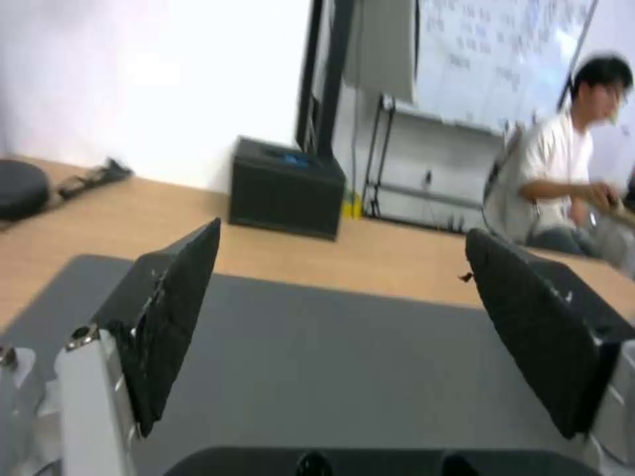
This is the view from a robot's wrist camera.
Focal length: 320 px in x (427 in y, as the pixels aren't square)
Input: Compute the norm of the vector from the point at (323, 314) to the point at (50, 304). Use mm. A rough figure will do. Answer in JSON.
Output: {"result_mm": 317}
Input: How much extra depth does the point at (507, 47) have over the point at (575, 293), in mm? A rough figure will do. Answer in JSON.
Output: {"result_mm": 2487}
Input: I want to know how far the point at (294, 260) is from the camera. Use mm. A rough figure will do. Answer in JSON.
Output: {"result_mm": 532}
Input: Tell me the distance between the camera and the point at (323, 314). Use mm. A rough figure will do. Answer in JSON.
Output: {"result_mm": 443}
